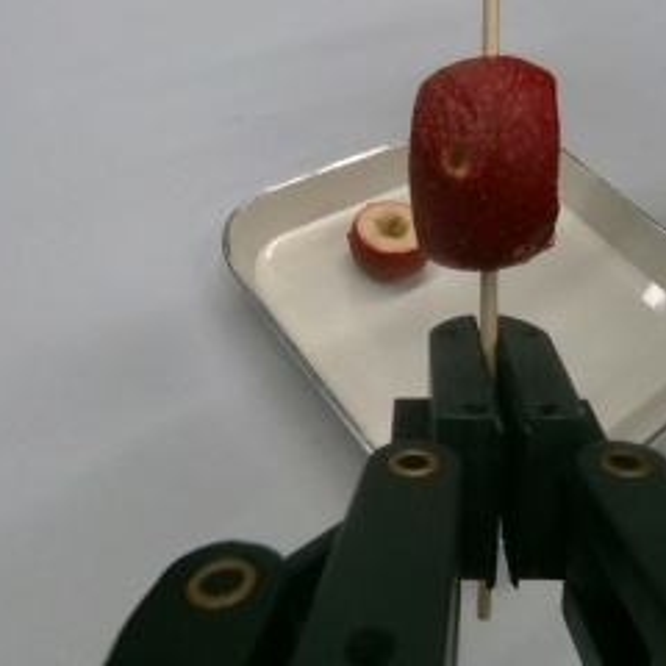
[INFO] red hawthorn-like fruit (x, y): (487, 165)
